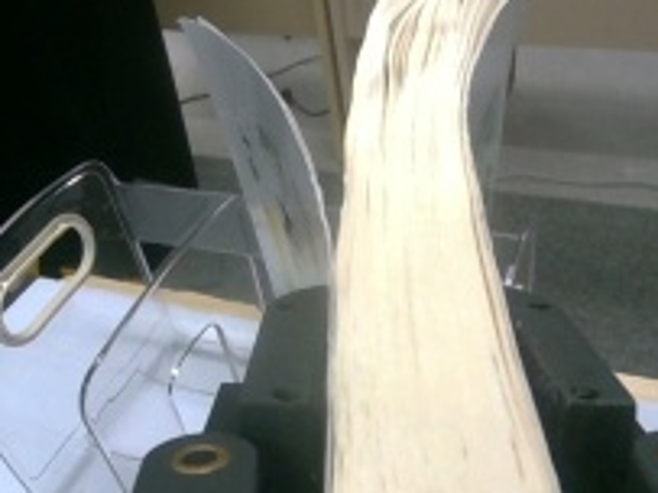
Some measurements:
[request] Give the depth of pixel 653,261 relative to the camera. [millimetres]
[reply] About 1437 millimeters
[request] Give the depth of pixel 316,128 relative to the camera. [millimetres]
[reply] About 1991 millimeters
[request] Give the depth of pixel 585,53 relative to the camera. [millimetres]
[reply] About 2175 millimeters
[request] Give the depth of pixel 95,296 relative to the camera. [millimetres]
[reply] About 435 millimeters
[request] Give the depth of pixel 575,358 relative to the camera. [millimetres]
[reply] About 81 millimeters
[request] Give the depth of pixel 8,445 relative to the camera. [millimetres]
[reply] About 352 millimeters
